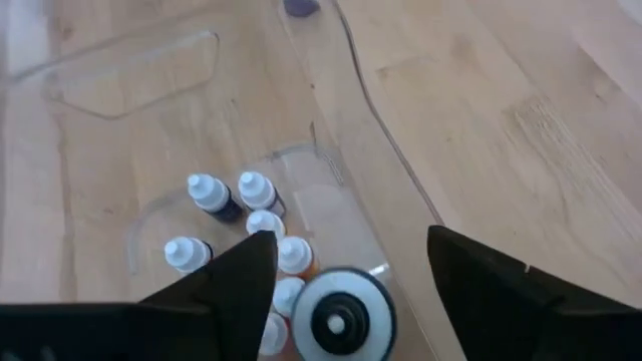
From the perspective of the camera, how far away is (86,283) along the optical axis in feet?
0.71

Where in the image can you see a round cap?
[343,320]

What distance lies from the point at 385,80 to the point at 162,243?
20.4 cm

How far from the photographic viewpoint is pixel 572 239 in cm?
19.4

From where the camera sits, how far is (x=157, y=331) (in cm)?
4.1

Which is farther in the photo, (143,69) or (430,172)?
(143,69)

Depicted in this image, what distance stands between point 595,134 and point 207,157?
27.5cm

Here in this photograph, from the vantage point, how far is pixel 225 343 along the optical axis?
0.06 meters

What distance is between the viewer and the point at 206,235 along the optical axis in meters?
0.22

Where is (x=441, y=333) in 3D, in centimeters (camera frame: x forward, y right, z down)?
(18.2, 6.7, 8.6)

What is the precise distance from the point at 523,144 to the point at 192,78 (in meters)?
0.27

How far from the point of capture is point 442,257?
0.09 meters

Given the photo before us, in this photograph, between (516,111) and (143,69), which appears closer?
(516,111)

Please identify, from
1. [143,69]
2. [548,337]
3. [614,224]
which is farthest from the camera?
[143,69]

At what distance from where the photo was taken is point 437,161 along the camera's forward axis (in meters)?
0.22

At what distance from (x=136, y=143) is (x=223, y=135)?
72 millimetres

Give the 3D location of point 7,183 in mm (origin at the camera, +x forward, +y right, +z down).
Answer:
(255, -251, 1)

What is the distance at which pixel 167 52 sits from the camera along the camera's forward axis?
29.7 centimetres
